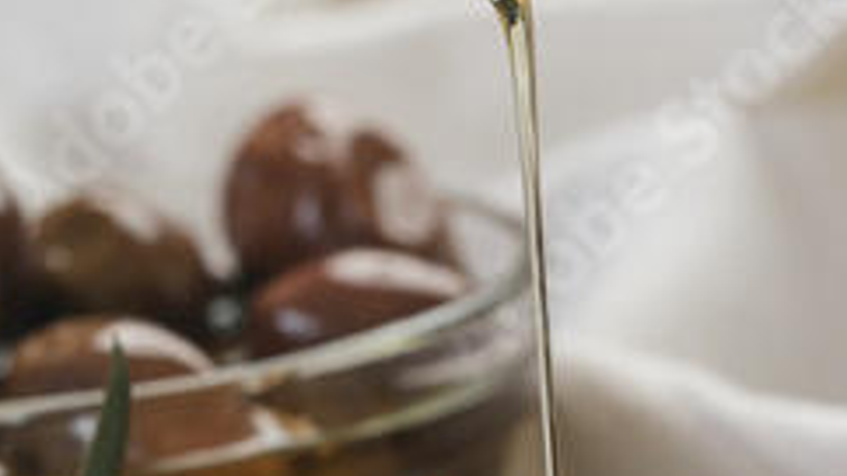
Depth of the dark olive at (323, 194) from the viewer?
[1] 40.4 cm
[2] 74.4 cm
[1] 40.4 cm
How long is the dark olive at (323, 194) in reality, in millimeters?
24 mm.
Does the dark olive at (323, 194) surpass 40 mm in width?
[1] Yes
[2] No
[2] No
